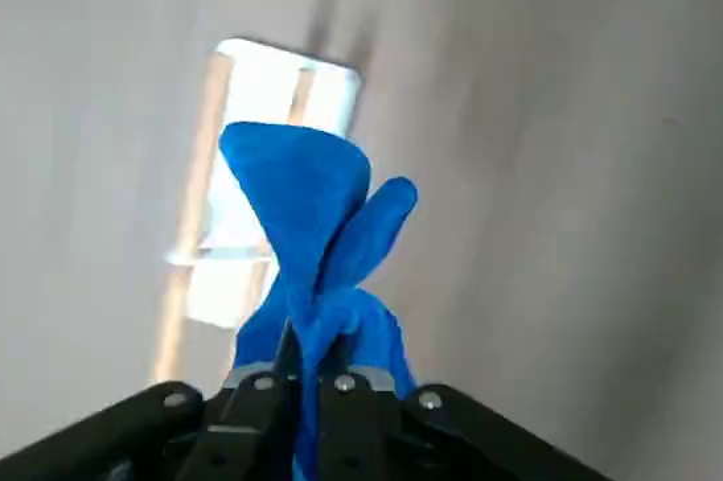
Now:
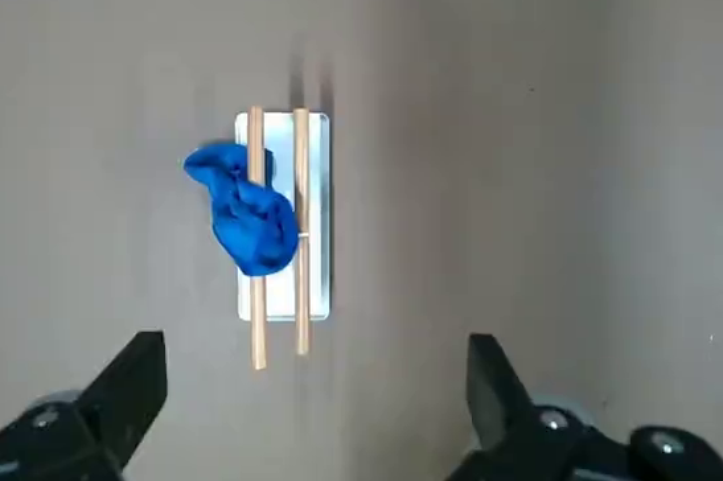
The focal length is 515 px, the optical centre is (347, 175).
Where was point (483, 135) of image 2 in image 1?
[574, 164]
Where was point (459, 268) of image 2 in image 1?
[477, 327]
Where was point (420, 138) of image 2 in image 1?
[484, 143]
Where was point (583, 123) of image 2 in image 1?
out of view
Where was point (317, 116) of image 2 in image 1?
[346, 73]
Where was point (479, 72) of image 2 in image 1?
[604, 71]
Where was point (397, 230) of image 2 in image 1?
[410, 257]
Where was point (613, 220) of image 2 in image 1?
[711, 328]
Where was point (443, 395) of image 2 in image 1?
hidden
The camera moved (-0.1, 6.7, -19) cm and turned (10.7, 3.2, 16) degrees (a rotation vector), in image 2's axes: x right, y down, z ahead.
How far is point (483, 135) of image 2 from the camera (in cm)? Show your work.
Same point in image 1: (574, 164)
Lens distortion: small
Corrected for the turn = (574, 164) rotated by (-10.7, -3.2, -16) degrees = (543, 201)
Disparity in y = 201 − 135 = 66 px
Pixels from centre = 201 − 175 = 26 px
Depth = (focal length × move down − pixels from centre × move ahead) ÷ disparity = (515 × 6.7 − 26 × (-19)) ÷ 66 = (3450.5 − (-494)) ÷ 66 = 3944.5 ÷ 66 = 59.8 cm
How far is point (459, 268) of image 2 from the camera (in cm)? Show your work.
Same point in image 1: (477, 327)
Lens distortion: small
Corrected for the turn = (477, 327) rotated by (-10.7, -3.2, -16) degrees = (507, 393)
Disparity in y = 393 − 268 = 125 px
Pixels from centre = 393 − 175 = 218 px
Depth = (focal length × move down − pixels from centre × move ahead) ÷ disparity = (515 × 6.7 − 218 × (-19)) ÷ 125 = (3450.5 − (-4142)) ÷ 125 = 7592.5 ÷ 125 = 60.7 cm
